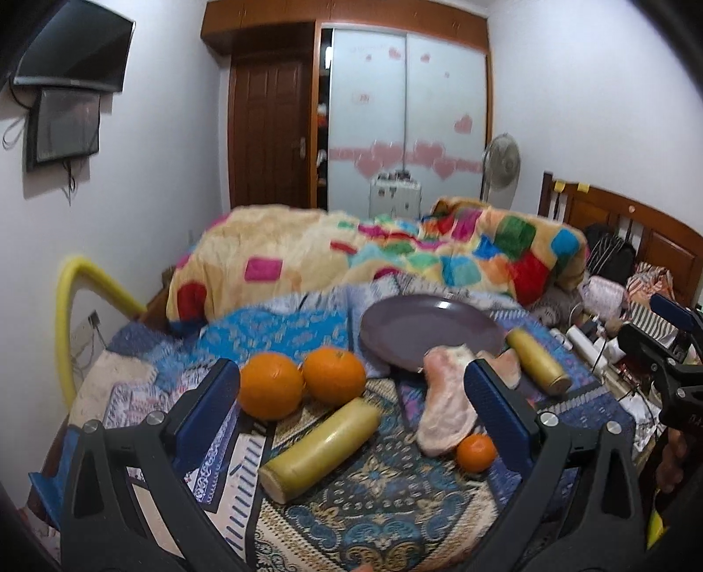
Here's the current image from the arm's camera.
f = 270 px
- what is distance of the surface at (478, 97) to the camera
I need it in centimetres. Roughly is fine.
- About 177 cm.
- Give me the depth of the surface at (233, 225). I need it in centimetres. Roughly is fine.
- It's 75 cm away.
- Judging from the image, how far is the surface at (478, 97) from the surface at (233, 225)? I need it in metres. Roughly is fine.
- My estimate is 2.30 m.
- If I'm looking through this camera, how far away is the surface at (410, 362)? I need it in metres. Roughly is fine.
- It's roughly 0.29 m from the lens.
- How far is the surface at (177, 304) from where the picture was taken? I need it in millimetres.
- That's 601 mm.
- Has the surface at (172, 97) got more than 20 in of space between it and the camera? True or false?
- True.
